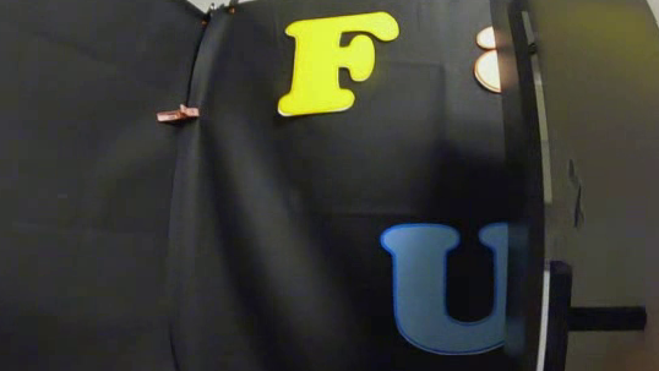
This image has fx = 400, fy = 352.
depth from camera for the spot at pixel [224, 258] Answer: 87.5 cm
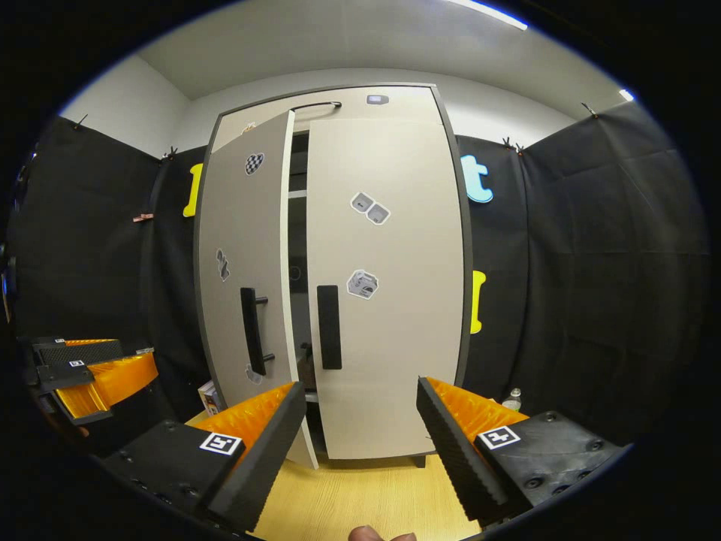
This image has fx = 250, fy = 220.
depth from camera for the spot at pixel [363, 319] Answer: 37.7 cm
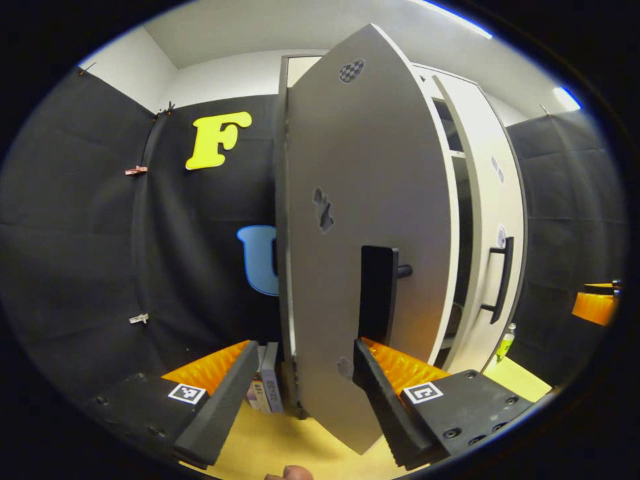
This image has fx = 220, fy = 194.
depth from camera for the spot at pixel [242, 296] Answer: 83.5 cm
